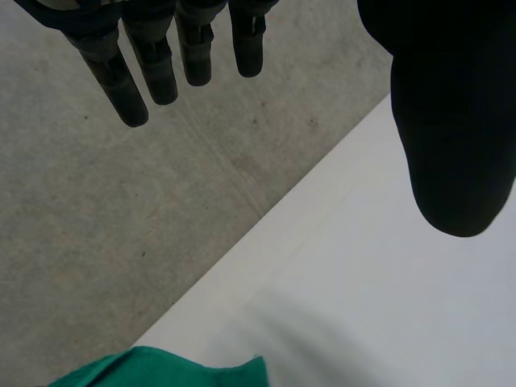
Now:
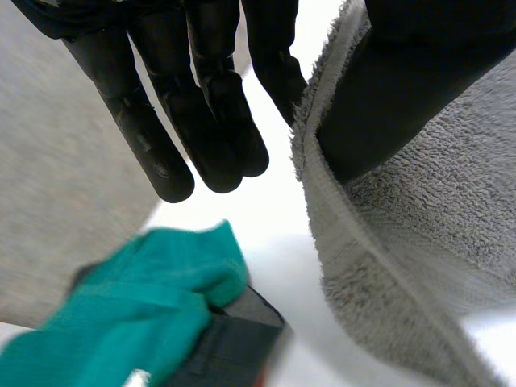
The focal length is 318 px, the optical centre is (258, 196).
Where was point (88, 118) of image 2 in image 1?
[118, 182]
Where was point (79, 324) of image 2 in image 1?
out of view
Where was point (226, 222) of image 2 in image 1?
[259, 362]
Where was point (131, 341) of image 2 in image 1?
out of view
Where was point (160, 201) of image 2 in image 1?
[174, 305]
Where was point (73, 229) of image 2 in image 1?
[49, 318]
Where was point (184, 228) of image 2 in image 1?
[193, 353]
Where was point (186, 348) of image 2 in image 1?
out of view
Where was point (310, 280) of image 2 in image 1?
out of view
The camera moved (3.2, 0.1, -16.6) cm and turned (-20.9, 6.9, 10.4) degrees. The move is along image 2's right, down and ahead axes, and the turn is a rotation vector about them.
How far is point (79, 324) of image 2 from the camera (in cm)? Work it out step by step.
In image 1: out of view, so can't triangulate
Estimated depth ≈ 31.2 cm
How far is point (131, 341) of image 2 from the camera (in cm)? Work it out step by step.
In image 1: out of view, so can't triangulate
Estimated depth ≈ 27.7 cm
